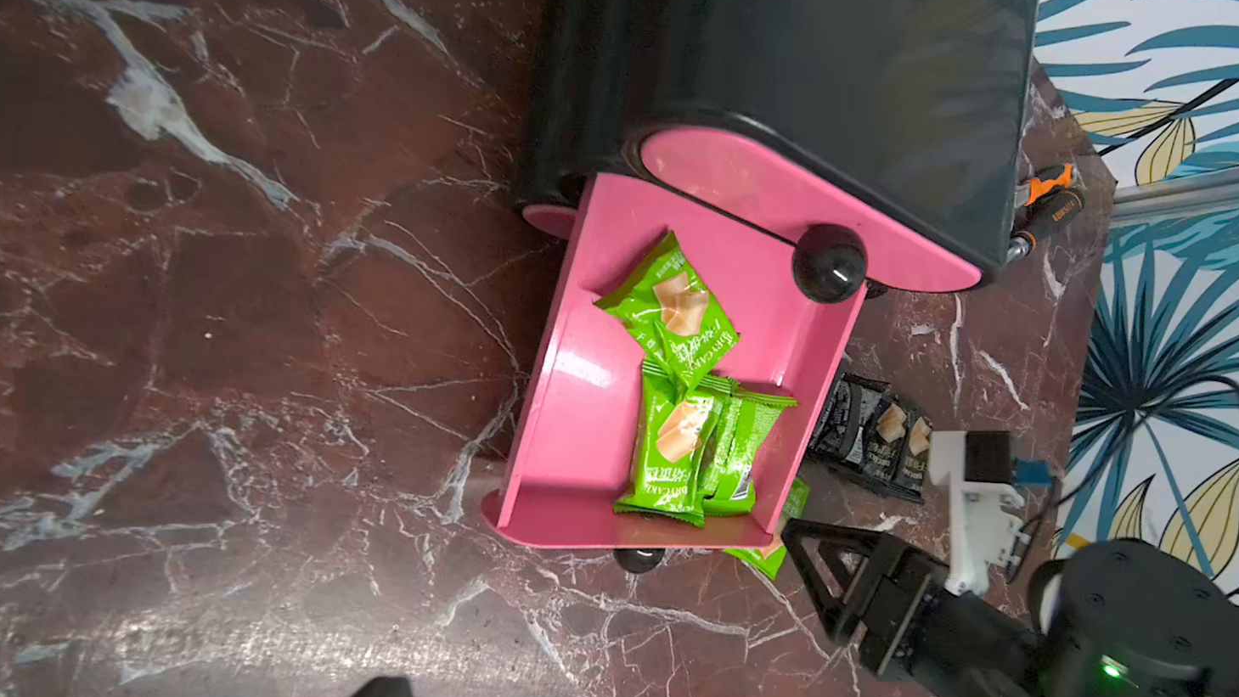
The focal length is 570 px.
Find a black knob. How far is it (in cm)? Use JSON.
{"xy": [829, 254], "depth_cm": 22.8}
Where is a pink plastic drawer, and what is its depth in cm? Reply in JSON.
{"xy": [574, 437], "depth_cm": 30.1}
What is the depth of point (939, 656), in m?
0.307
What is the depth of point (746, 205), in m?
0.223
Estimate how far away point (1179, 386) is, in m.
0.710
